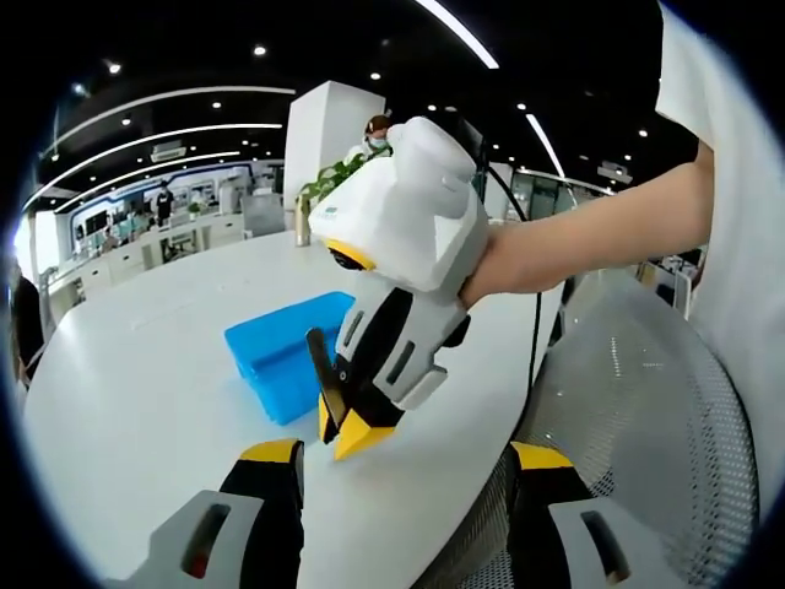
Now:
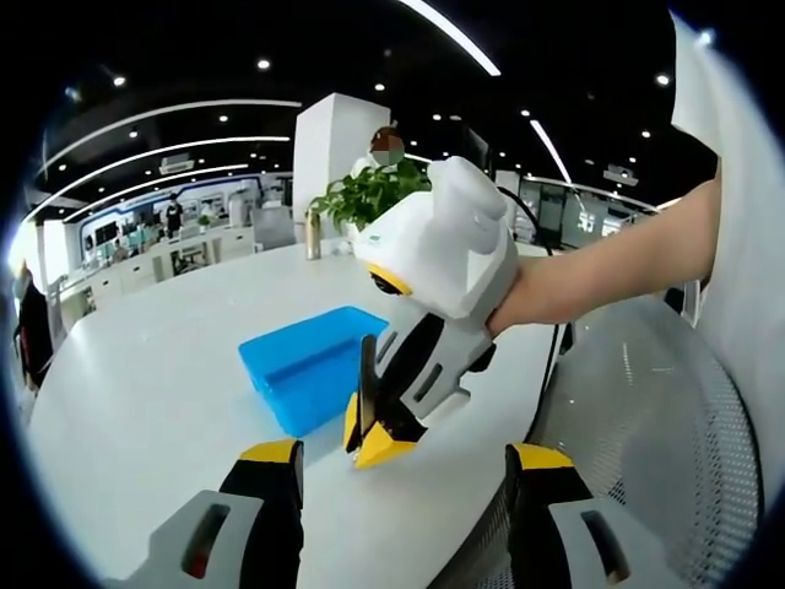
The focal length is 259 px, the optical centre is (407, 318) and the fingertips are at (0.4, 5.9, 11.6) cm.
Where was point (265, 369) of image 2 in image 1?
[251, 355]
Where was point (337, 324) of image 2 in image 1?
[326, 309]
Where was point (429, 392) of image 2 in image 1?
[403, 372]
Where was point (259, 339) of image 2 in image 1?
[245, 324]
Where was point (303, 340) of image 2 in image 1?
[290, 325]
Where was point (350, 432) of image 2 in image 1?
[325, 423]
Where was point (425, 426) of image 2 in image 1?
[401, 409]
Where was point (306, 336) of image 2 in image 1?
[293, 321]
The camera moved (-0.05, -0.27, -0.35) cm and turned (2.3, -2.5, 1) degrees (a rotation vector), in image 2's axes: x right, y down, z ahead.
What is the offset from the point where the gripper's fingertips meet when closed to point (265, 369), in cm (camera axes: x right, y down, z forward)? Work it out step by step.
Same point in image 1: (251, 355)
Lens distortion: too large to triangulate
Estimated depth: about 27.3 cm
Right of the camera: about -17.0 cm
Down from the camera: about 6.1 cm
From the fingertips = (right, down, depth) - fingertips = (-17.0, 6.1, 27.3) - (0.4, 5.9, 11.6) = (-17.4, 0.2, 15.7) cm
If I closed now, would that point be between the fingertips? no
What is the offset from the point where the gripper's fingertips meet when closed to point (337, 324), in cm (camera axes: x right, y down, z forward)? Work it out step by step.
Same point in image 1: (326, 309)
Lens distortion: small
With the camera's turn undone = (326, 309) rotated by (-2.3, 2.5, -1) degrees = (338, 321)
Shift in y = 321 - 324 = -3 px, too small to triangulate
Estimated depth: about 34.3 cm
Right of the camera = (x - centre x) * depth / focal length = (337 - 407) * 34.3 / 259 = -9.3 cm
Down from the camera = (y - centre y) * depth / focal length = (324 - 318) * 34.3 / 259 = 0.8 cm
From the fingertips = (right, down, depth) - fingertips = (-9.3, 0.8, 34.3) - (0.4, 5.9, 11.6) = (-9.7, -5.1, 22.7) cm
If I closed now, would that point be between the fingertips? no
